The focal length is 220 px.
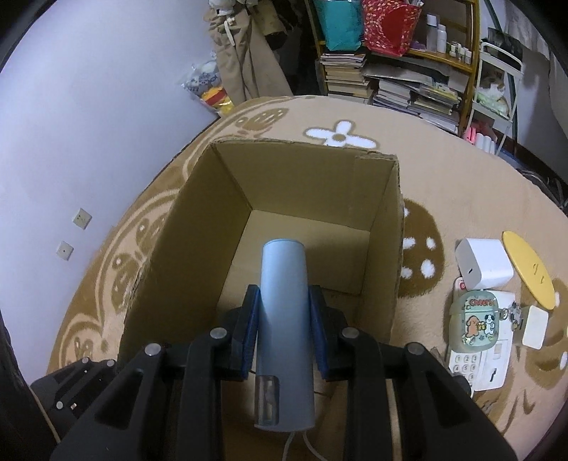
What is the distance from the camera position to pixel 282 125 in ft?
1.142

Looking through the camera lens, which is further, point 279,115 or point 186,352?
point 279,115

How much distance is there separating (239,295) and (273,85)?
1001 millimetres

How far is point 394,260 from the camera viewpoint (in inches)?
3.93

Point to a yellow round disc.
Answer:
[529, 270]

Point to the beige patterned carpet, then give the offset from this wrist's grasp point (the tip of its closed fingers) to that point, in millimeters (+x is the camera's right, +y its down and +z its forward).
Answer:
[461, 170], offset (252, -129, 94)

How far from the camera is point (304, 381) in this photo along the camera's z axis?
0.085 meters

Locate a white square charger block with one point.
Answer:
(484,262)

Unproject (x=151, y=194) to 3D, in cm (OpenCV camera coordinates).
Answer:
(-25.3, -8.0, 36.3)

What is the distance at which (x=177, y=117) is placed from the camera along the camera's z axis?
92.4cm

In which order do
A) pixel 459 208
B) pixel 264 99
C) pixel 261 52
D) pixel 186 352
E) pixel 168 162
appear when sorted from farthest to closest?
pixel 168 162 > pixel 261 52 > pixel 264 99 > pixel 459 208 > pixel 186 352

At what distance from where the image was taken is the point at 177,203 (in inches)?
5.51

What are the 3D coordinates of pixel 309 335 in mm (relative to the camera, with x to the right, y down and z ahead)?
(13, 50, 99)

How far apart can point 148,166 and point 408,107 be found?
1287 mm

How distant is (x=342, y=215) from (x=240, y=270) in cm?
11.6

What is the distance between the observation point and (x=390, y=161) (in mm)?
121

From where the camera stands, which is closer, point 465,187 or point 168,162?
point 465,187

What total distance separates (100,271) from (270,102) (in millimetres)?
502

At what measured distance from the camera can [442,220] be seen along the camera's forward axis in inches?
7.88

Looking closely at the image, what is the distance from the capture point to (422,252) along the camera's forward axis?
191 millimetres

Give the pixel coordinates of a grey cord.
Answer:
(284, 319)

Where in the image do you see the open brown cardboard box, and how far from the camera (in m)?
(199,226), 0.168 m

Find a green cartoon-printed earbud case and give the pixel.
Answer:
[472, 319]
